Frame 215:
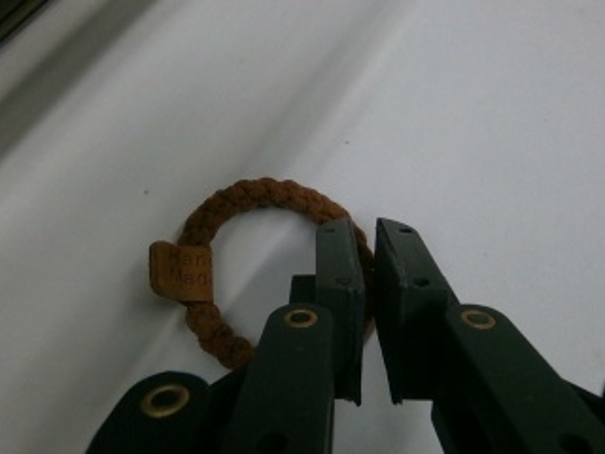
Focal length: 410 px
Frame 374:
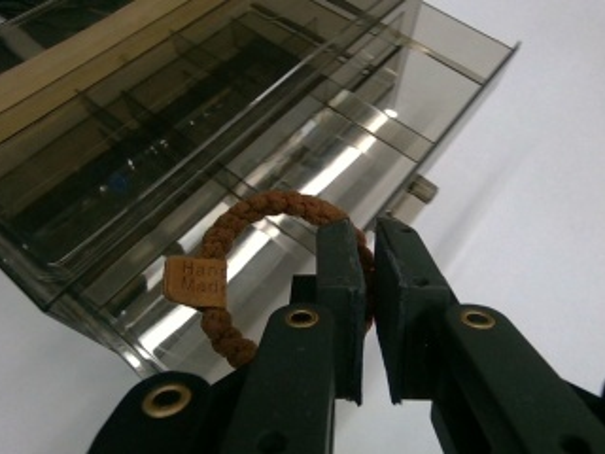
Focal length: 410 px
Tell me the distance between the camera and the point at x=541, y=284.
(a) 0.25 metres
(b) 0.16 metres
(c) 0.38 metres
(a)
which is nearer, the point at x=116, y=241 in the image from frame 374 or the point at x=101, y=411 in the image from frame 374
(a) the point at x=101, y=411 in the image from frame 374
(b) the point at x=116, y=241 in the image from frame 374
(b)
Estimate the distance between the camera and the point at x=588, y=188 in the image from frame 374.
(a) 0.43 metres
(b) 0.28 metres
(b)
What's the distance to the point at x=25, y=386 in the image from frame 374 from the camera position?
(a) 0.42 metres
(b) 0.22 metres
(b)
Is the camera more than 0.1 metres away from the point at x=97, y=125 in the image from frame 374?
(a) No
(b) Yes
(b)
